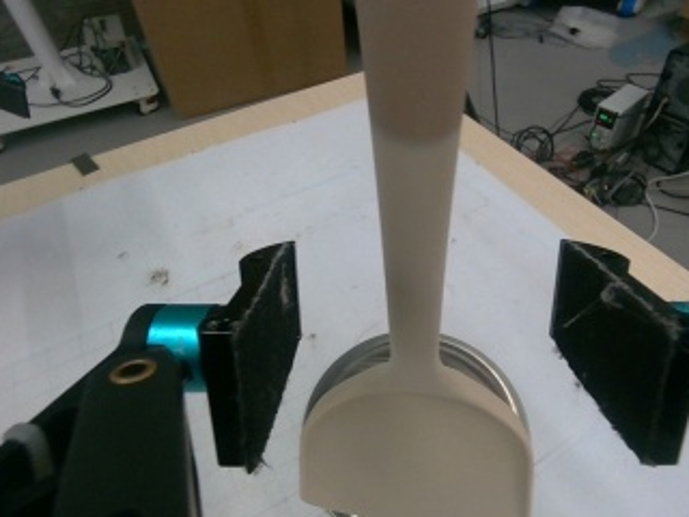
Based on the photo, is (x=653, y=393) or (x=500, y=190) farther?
(x=500, y=190)

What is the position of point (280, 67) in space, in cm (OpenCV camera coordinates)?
(-25.7, -78.0, 193.3)

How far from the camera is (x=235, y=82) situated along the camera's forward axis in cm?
191.3

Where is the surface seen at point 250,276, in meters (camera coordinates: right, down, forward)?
(-0.017, 0.003, 0.088)

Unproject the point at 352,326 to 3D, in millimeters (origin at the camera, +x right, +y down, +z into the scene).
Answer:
(6, 53, 367)

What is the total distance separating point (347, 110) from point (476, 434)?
19.69 inches

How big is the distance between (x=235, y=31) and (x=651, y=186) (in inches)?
60.87

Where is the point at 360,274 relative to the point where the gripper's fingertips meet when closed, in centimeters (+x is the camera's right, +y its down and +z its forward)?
(-0.3, 0.7, 29.1)

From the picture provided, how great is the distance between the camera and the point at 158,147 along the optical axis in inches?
23.14

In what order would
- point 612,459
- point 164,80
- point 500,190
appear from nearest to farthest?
point 612,459
point 500,190
point 164,80

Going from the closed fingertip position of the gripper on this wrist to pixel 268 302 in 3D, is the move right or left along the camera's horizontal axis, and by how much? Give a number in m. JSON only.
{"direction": "left", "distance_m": 0.031}

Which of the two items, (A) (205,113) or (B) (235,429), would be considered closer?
(B) (235,429)

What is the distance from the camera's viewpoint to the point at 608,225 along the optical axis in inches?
16.51

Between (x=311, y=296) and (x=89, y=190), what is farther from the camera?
(x=89, y=190)

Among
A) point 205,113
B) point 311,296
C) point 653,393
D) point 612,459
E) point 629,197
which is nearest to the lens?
point 653,393

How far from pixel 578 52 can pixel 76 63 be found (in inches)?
86.51

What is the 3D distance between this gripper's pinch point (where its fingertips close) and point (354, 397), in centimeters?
6.8

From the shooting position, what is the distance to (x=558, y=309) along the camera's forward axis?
0.106 meters

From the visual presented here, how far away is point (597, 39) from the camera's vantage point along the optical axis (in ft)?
6.749

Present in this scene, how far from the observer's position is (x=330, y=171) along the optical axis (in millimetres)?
509

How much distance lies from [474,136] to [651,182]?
117.5 centimetres

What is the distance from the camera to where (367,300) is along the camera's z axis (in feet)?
1.259

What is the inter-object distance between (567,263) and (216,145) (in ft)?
1.758

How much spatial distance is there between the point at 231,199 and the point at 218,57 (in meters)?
1.550

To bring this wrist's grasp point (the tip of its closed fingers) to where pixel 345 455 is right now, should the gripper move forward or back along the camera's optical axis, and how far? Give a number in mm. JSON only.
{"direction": "forward", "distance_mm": 66}

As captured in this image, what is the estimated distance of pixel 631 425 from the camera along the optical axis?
75 millimetres

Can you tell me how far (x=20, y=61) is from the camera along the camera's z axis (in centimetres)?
217.2
